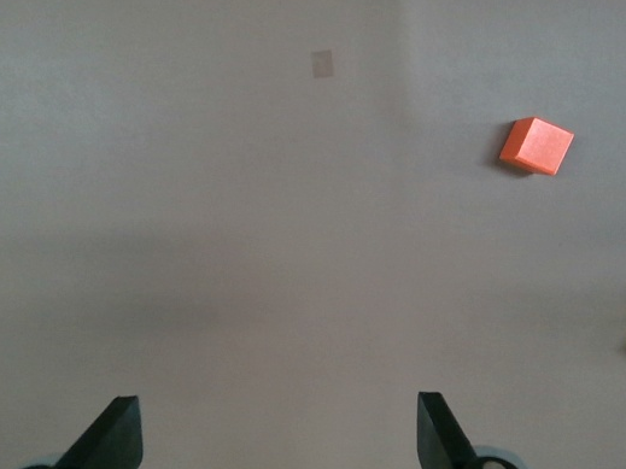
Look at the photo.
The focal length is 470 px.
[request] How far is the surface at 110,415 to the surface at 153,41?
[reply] approximately 489 mm
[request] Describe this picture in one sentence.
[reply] An orange block sits on a plain grey surface, with two dark gripper fingers visible at the bottom edge.
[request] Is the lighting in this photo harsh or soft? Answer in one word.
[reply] Soft
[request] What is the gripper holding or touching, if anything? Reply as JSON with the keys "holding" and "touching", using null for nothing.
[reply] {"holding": null, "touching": null}
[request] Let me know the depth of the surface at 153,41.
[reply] approximately 525 mm
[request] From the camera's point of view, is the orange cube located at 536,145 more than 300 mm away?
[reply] yes
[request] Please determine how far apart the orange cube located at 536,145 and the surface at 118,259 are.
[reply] approximately 498 mm
